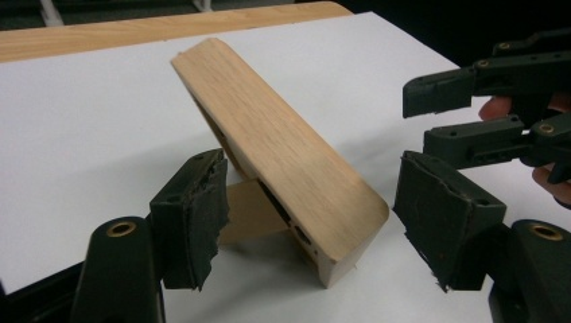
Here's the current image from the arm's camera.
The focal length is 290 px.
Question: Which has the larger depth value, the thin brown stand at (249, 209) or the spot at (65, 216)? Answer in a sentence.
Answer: For the thin brown stand at (249, 209) versus the spot at (65, 216), the deeper object is the spot at (65, 216).

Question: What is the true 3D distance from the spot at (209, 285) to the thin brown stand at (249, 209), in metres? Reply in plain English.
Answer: Straight-line distance, the spot at (209, 285) to the thin brown stand at (249, 209): 0.066 m.

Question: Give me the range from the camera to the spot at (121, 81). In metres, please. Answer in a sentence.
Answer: In this image, the depth of the spot at (121, 81) is roughly 0.291 m.

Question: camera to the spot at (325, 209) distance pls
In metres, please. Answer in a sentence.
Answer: The spot at (325, 209) has a depth from the camera of 0.103 m.

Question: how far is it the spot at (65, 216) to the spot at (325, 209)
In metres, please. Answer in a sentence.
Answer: Taking depth into account, the spot at (65, 216) and the spot at (325, 209) are 0.186 m apart.

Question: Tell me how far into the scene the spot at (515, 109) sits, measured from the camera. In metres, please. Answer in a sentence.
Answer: The distance between the lens and the spot at (515, 109) is 0.177 m.

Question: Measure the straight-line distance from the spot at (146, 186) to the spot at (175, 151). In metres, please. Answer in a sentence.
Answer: The spot at (175, 151) lies at a distance from the spot at (146, 186) of about 0.041 m.

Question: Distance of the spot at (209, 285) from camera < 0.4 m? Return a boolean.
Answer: true

